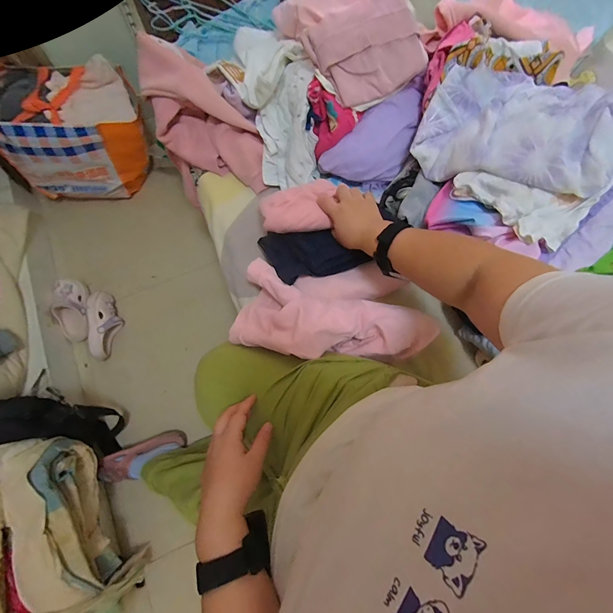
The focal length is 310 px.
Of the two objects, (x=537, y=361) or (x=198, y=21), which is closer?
(x=537, y=361)

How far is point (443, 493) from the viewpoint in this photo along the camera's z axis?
0.608 feet

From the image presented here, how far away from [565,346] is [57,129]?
4.142ft

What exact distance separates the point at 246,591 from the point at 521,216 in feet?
1.857

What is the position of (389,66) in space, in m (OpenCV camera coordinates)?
(0.152, -0.443, 0.567)

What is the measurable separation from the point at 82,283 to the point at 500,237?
125.8 centimetres

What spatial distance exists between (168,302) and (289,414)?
0.759 m

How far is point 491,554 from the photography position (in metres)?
0.155

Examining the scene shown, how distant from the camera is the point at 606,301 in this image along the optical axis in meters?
0.185

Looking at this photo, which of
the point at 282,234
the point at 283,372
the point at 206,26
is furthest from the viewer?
the point at 206,26

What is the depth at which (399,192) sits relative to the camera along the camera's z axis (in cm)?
59.6

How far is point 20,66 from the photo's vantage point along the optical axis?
0.945 metres

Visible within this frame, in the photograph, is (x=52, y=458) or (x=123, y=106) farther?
(x=123, y=106)

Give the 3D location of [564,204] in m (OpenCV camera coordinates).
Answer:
(0.359, -0.142, 0.429)

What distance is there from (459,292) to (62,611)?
977 millimetres

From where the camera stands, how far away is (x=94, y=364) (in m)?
1.049

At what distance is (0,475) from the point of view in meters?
0.617

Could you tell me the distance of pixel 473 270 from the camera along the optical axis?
343 millimetres

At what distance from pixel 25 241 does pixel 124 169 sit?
0.419 metres

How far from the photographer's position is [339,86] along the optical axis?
573 mm

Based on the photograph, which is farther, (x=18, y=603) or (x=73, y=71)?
(x=73, y=71)

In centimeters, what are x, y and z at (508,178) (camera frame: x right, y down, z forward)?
(29.8, -18.9, 45.5)

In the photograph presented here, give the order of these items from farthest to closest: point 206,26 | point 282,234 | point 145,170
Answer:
point 145,170 → point 206,26 → point 282,234
